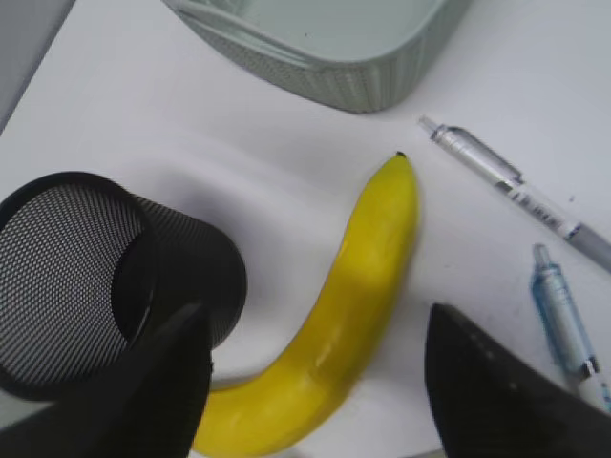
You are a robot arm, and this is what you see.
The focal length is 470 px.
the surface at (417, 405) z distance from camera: 23.3 cm
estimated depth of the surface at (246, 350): 25.5 cm
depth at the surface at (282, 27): 29.5 cm
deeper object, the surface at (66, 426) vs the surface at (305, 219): the surface at (305, 219)
